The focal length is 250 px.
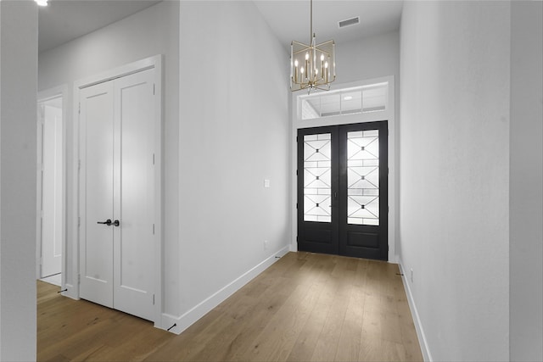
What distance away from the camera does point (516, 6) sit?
64 cm

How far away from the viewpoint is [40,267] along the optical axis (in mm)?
3482

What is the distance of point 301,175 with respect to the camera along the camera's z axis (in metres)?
4.76

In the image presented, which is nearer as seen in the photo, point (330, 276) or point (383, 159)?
point (330, 276)

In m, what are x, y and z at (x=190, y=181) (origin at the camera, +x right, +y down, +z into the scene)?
(-0.75, 0.00, 2.33)

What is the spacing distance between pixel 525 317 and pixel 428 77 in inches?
63.8

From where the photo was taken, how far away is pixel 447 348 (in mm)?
1263

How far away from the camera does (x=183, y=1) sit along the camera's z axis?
7.24 ft

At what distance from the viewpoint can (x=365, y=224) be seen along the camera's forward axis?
4.30 m

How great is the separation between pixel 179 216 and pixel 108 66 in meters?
1.84

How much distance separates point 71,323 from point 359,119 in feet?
15.0

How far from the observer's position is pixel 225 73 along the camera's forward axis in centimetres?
288

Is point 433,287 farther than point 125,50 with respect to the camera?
No

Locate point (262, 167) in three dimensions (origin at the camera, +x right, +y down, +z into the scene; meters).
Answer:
(-0.13, -0.20, 3.77)

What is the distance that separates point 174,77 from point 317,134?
295 centimetres

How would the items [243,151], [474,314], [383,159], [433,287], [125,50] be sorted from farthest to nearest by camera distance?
1. [383,159]
2. [243,151]
3. [125,50]
4. [433,287]
5. [474,314]

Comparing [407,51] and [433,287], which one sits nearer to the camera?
[433,287]

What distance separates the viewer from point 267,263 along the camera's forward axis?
3871 mm

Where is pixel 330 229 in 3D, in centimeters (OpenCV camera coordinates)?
(106, 87, 452)

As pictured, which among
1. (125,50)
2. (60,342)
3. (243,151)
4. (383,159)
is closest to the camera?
(60,342)

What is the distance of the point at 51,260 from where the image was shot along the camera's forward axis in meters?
3.64

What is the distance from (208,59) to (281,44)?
246 cm

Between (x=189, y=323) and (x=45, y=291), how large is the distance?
7.15ft
